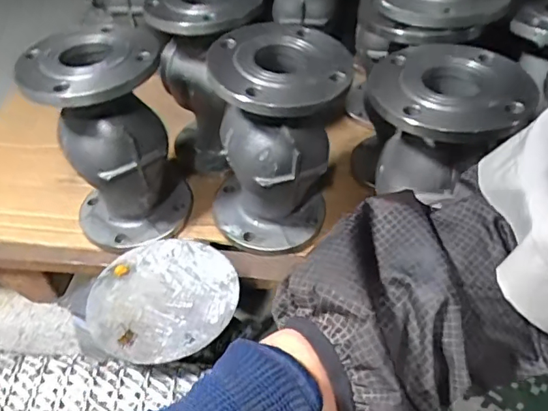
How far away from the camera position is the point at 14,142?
92.1 cm

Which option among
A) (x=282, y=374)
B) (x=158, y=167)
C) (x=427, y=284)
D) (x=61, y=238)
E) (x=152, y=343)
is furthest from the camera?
(x=61, y=238)

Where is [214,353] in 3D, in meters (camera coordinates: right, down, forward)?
(-0.075, 0.189, 0.633)

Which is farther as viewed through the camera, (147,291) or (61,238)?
(61,238)

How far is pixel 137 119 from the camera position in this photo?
0.648 metres

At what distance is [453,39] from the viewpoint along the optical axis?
1.890ft

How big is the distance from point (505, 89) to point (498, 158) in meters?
0.349

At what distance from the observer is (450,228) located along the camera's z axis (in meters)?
0.259

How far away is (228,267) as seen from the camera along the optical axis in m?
0.596

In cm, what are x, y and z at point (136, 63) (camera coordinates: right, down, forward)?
(-15.9, -16.4, 57.5)

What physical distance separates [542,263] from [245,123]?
445 mm

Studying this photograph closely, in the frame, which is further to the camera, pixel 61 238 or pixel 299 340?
pixel 61 238

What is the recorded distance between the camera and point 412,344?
0.231 metres

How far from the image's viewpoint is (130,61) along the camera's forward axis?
576 mm

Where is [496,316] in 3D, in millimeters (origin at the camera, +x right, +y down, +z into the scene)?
(110, 55, 245)

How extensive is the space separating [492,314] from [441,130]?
0.280m

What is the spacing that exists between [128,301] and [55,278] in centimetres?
29.1

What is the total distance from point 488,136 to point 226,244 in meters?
0.405

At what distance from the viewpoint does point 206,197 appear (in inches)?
32.23

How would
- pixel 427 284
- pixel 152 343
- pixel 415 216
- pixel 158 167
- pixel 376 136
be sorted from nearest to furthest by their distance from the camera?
pixel 427 284 → pixel 415 216 → pixel 152 343 → pixel 158 167 → pixel 376 136

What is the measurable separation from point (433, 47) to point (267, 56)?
0.195 m

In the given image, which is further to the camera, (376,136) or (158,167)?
(376,136)

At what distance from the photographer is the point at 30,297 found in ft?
2.739
